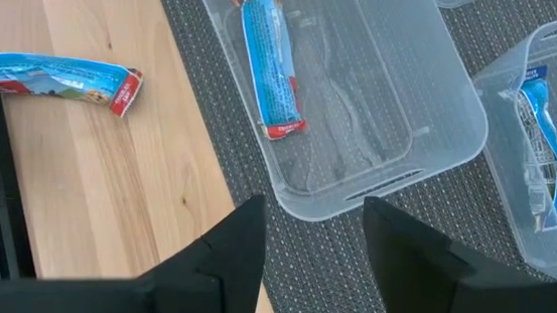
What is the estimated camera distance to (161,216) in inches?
10.38

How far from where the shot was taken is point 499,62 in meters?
0.273

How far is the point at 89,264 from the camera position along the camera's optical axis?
259mm

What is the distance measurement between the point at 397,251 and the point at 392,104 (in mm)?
211

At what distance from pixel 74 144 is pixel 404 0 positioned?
0.303 meters

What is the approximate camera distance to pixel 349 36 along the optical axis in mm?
278

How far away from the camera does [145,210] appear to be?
26.4 centimetres

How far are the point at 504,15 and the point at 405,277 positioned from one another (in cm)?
30.6

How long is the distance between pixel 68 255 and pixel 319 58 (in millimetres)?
256

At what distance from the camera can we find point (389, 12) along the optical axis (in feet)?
0.919

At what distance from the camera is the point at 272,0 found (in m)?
0.252

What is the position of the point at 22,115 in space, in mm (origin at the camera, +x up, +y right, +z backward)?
(33, -206, -268)

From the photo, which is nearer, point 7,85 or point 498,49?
point 7,85

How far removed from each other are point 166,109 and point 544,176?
308 mm

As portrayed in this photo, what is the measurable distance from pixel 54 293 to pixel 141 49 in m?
0.275

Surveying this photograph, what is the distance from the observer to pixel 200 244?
0.070m

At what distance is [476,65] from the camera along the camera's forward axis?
0.915ft

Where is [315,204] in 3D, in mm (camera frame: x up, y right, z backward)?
(-39, 31, -266)

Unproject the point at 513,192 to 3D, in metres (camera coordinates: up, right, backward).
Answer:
(-0.030, 0.197, -0.265)
